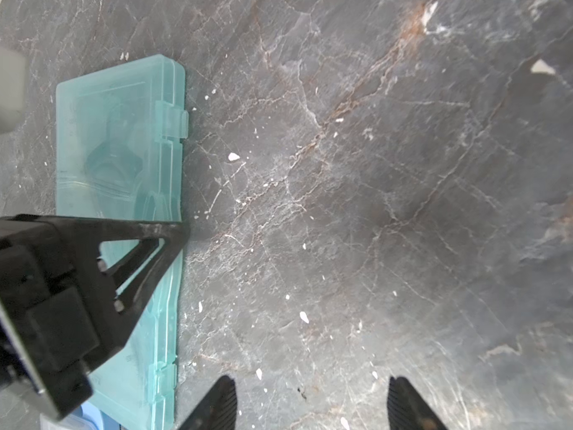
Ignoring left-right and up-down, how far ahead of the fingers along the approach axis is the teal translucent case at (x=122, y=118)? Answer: The along-axis distance from the fingertips to the teal translucent case works out to 16.7 centimetres.
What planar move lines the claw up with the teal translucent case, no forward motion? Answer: To face the teal translucent case head-on, the hand should translate 15.2 centimetres to the left and 6.1 centimetres up.
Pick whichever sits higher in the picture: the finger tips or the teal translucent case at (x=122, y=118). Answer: In the picture, the teal translucent case at (x=122, y=118) appears higher than the finger tips.
